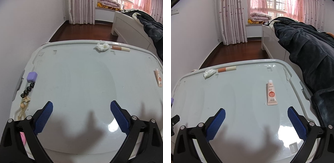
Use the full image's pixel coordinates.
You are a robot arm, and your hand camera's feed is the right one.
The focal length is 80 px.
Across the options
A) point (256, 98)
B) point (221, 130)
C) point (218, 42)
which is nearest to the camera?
point (221, 130)

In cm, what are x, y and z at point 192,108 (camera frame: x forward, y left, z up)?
(20.2, 21.6, -9.2)

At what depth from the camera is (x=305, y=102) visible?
0.187 m

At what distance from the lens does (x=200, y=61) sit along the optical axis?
0.905 m

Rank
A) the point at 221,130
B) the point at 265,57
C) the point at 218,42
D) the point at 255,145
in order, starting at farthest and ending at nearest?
1. the point at 218,42
2. the point at 265,57
3. the point at 221,130
4. the point at 255,145

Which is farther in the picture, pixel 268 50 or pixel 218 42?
pixel 218 42

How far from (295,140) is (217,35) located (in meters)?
2.059

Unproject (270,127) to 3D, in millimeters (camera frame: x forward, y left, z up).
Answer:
(162, -43, -112)

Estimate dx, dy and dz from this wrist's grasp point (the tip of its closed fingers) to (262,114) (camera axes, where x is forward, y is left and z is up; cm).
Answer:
(6.2, -1.7, -4.2)

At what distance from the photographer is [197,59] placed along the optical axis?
83.8 cm

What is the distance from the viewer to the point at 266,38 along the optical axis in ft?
2.953

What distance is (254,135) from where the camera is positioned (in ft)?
0.491

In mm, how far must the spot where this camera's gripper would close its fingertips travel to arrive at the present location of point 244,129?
86

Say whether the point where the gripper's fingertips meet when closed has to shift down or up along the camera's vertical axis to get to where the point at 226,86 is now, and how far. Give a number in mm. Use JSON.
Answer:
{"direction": "up", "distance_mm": 26}

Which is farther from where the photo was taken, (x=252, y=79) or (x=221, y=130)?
(x=252, y=79)

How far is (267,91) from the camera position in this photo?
23.7 cm

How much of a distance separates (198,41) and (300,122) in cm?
129.2

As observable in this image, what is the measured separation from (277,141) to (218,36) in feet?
6.725

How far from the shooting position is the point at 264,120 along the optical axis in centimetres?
17.6

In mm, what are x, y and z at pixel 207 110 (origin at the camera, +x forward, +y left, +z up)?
(199, 145, -90)

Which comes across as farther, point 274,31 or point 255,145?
point 274,31

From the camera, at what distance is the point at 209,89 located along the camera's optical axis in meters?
0.259

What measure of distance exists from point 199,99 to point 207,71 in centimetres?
13.1

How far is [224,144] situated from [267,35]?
1013 millimetres

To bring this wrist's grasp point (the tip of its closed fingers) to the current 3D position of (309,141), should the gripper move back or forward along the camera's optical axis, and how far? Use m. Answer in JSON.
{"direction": "back", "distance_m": 0.093}

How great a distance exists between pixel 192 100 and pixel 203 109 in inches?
3.11

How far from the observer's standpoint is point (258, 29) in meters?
1.577
